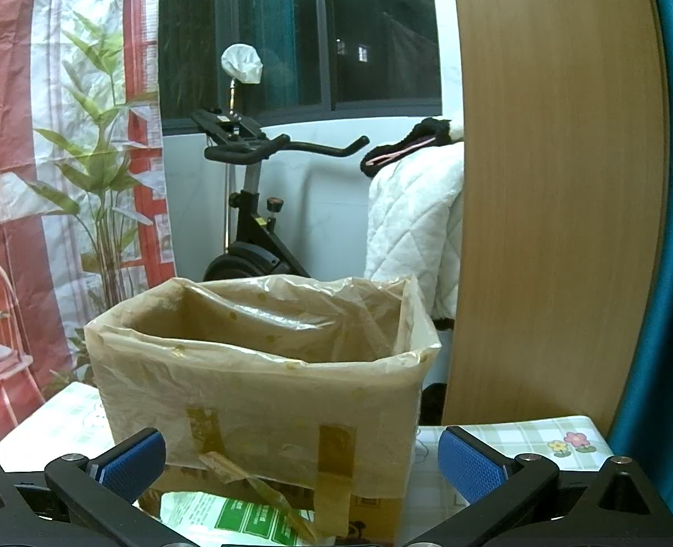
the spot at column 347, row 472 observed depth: 12.4 inches
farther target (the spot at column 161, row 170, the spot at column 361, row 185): the spot at column 361, row 185
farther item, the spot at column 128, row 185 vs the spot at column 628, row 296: the spot at column 128, row 185
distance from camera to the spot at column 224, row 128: 55.4 inches
